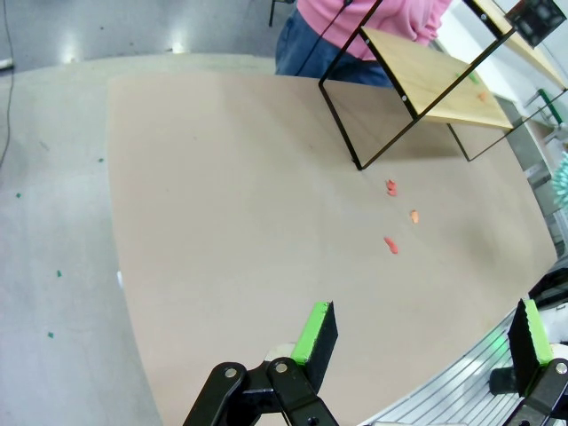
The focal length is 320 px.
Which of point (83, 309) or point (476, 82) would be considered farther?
point (83, 309)

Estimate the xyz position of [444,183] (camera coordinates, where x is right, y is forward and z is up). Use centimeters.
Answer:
(36.1, 69.0, 10.9)

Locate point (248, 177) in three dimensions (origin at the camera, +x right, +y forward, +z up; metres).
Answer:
(-0.062, 0.463, 0.076)

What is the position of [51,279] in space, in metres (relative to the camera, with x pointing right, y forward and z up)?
(-0.785, 0.843, -0.163)

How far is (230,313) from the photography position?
36.6 centimetres

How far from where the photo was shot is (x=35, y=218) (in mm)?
867

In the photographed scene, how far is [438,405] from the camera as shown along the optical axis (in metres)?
0.595

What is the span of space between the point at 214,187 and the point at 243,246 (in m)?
0.090

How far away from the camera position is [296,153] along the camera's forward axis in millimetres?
531

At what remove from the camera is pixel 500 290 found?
0.648 meters

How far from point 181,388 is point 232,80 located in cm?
49.1

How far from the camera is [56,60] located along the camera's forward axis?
1.075m

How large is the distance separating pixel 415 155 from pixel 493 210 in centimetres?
31.4

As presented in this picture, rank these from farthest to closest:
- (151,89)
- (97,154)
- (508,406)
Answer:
(97,154) → (508,406) → (151,89)

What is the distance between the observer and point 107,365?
846 mm

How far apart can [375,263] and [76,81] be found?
144.8 centimetres

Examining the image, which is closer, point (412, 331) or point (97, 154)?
point (412, 331)

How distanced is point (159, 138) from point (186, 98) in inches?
3.81

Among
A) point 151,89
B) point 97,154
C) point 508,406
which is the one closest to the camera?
point 151,89

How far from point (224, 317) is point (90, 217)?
896 millimetres

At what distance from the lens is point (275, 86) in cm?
57.2

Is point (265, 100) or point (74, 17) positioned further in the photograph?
point (74, 17)

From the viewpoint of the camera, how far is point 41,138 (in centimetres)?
95.5
